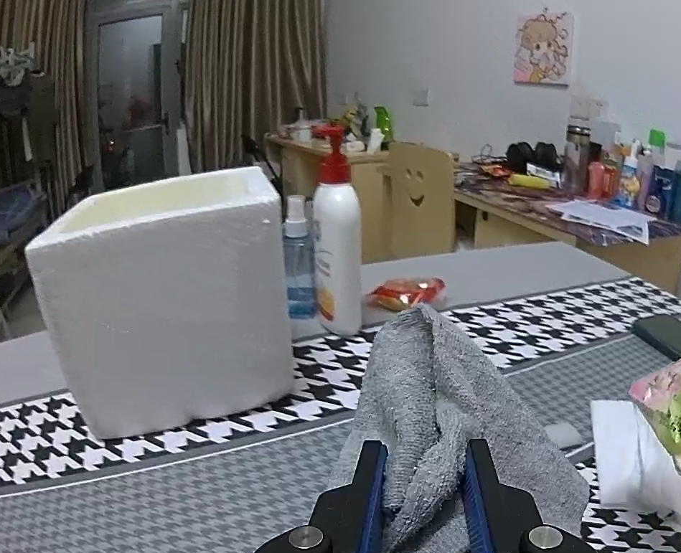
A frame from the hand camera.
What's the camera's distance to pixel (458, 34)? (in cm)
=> ~187.9 centimetres
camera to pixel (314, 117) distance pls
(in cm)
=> ~370.8 centimetres
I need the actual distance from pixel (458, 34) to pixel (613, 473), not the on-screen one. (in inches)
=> ~84.5 inches
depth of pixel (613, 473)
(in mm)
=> ~232 millimetres
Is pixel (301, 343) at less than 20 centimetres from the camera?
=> no
